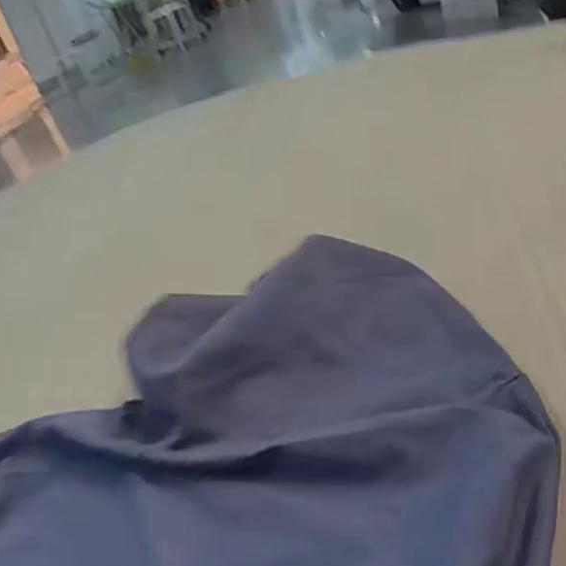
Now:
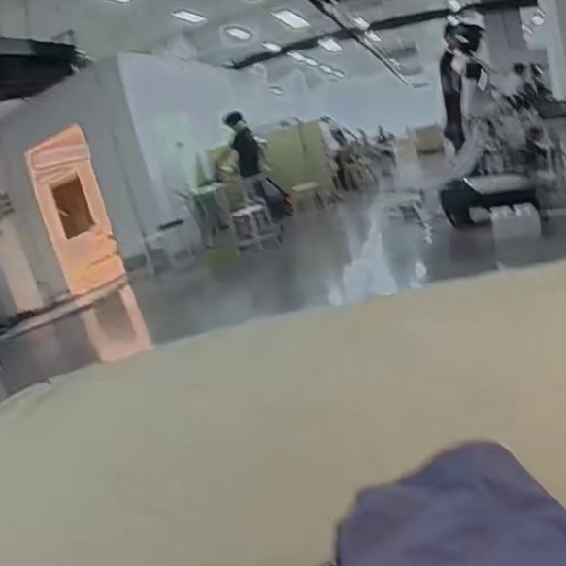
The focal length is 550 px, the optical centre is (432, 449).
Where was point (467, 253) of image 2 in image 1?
[414, 34]
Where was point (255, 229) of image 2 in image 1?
[177, 30]
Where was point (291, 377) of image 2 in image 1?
[131, 210]
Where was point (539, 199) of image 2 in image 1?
out of view
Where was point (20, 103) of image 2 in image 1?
out of view
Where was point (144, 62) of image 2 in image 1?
out of view
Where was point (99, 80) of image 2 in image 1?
out of view
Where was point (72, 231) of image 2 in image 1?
out of view
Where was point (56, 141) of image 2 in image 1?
out of view
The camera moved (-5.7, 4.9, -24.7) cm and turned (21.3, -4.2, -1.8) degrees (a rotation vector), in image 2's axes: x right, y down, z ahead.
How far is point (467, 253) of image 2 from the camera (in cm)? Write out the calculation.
In image 1: (414, 34)
Lens distortion: too large to triangulate
Depth ≈ 327.6 cm
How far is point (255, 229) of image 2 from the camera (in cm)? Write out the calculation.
In image 1: (177, 30)
Lens distortion: too large to triangulate
Depth ≈ 534.4 cm
